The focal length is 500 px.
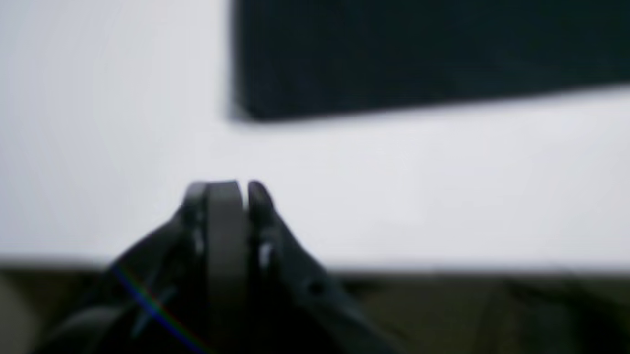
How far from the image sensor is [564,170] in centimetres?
22.0

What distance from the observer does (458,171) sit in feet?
0.732

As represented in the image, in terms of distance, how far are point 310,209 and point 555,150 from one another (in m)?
0.101

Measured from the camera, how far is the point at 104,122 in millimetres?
261

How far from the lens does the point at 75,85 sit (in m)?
0.280

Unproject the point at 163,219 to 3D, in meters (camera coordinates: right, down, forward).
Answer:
(-0.070, 0.019, 0.220)

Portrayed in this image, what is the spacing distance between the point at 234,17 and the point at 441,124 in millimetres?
134

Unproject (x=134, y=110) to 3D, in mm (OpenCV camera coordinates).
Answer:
(-98, -37, 262)

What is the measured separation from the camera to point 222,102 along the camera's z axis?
0.256 m

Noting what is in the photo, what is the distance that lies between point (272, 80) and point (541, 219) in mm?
137

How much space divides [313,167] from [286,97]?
4.4 cm

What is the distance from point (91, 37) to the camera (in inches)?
11.88

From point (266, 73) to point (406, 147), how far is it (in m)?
0.083

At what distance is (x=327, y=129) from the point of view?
9.52 inches

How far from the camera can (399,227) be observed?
0.211m

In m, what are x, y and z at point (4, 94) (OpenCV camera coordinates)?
(-0.193, -0.053, 0.285)

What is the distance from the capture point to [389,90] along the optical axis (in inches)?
9.85

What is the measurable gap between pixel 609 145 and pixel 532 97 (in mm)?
36
